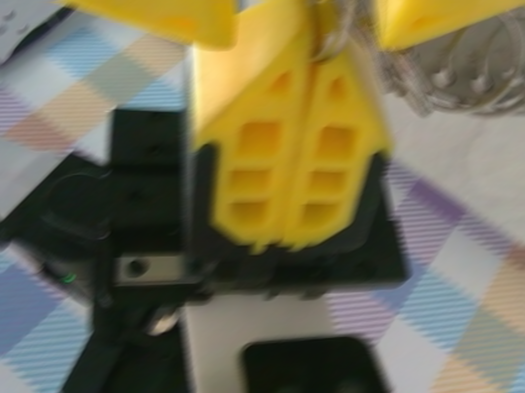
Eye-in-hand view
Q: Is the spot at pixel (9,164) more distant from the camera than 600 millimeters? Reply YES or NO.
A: NO
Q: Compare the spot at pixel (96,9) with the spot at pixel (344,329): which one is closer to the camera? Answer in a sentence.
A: Between the spot at pixel (344,329) and the spot at pixel (96,9), the nearer to the camera turns out to be the spot at pixel (96,9).
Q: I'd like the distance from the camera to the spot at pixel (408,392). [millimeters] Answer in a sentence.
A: The spot at pixel (408,392) is at a depth of 598 millimeters.
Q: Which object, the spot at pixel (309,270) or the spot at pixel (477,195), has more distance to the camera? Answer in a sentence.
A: Measured from the camera, the farther of the spot at pixel (309,270) and the spot at pixel (477,195) is the spot at pixel (477,195).
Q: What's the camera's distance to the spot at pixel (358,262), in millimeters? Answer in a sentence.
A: The image puts the spot at pixel (358,262) at a depth of 161 millimeters.
